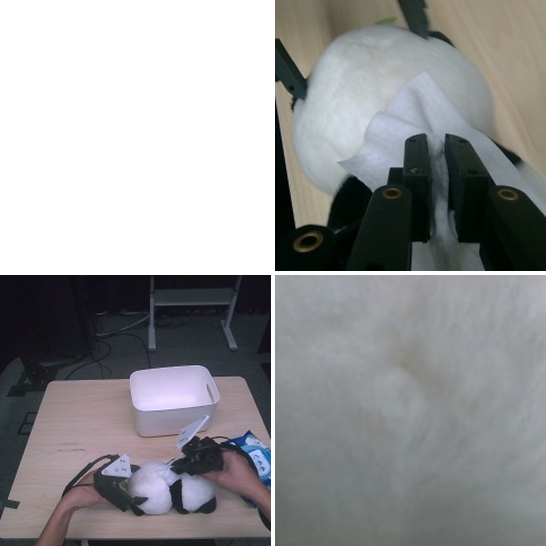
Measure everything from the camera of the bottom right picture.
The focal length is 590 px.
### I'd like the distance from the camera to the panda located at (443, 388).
About 7.9 cm from the camera.

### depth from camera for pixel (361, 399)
Roughly 8.0 cm from the viewpoint.

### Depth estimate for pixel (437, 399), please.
Depth: 7.9 cm.

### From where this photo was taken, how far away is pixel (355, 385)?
Maybe 8.0 cm.

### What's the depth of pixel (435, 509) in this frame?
Around 8.2 cm.

